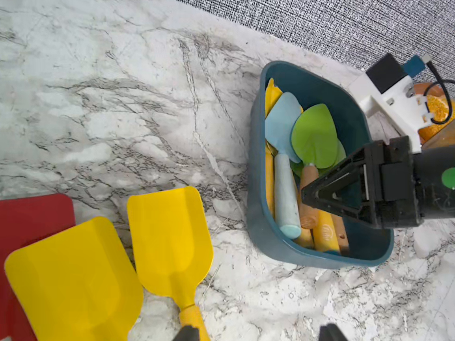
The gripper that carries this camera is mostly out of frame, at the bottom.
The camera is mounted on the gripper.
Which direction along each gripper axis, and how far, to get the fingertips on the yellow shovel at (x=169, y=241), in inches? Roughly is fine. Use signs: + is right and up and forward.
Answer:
[-3, -2, 5]
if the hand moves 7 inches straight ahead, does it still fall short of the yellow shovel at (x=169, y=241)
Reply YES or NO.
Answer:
NO.
